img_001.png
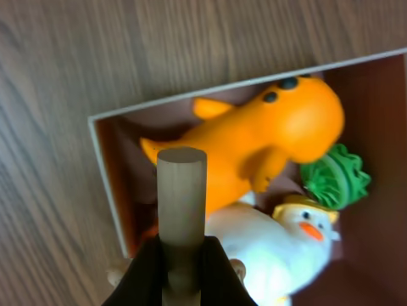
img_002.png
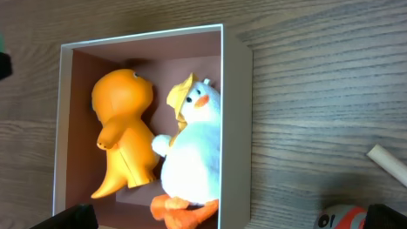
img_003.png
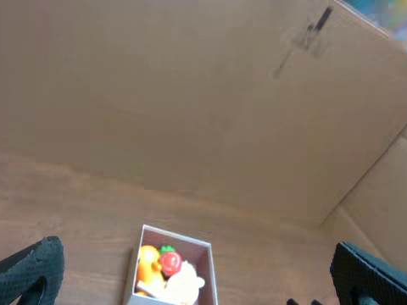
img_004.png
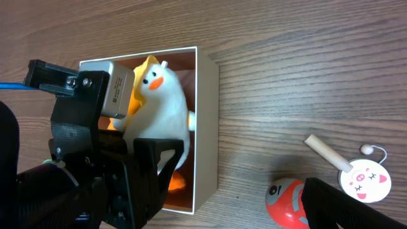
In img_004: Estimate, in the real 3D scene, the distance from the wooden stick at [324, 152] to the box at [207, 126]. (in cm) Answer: 14.7cm
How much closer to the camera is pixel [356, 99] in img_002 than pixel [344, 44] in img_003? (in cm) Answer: 55.2cm
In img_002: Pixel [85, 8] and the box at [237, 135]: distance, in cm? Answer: 32.2cm
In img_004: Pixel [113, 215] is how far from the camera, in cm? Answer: 16.1cm
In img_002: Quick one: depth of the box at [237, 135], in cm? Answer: 26.8cm
